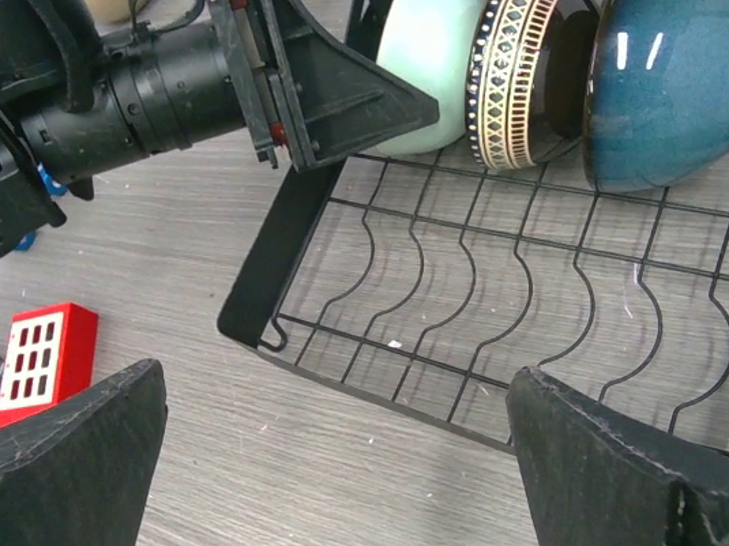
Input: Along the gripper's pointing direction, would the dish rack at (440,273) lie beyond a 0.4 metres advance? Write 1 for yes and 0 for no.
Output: 0
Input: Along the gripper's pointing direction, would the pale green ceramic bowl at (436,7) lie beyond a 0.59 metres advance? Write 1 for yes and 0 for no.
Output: 0
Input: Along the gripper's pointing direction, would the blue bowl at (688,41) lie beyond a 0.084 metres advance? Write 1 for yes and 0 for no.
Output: 1
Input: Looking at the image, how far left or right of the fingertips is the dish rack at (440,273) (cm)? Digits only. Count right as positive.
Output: +6.5
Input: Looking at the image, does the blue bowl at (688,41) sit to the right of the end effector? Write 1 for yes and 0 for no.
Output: 1
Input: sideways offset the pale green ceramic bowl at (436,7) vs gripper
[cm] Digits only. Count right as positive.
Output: +5.2
